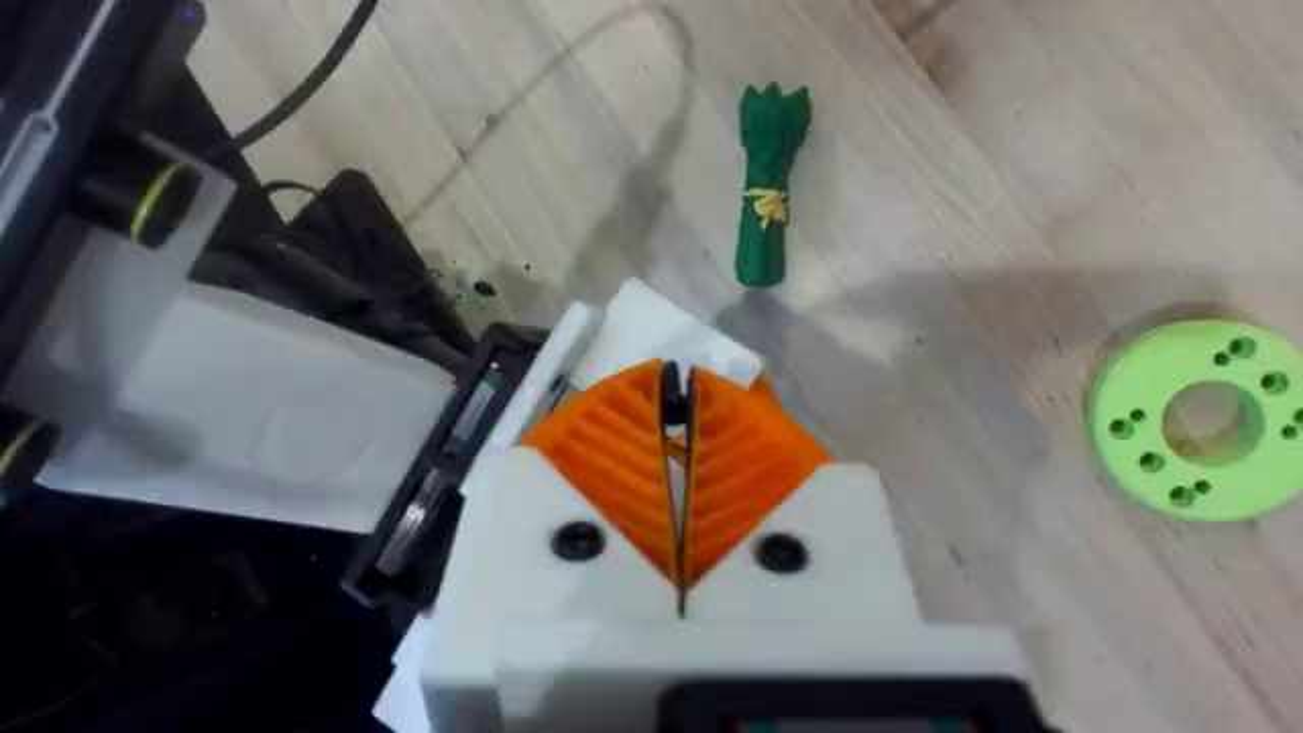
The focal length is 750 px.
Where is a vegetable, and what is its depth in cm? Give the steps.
Location: (772, 186)
Opposite edges: (769, 286), (776, 85)
Apparent span = sqrt((776 - 769)**2 + (286 - 85)**2) = 201 px
Actual span ~ 9.7 cm
Distance = focal length * actual span / apparent span = 750 * 9.7 / 201 = 36.2 cm
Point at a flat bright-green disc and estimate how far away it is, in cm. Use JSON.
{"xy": [1200, 416], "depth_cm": 33.8}
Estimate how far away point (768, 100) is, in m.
0.36
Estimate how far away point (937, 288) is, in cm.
36.9
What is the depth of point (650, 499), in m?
0.15
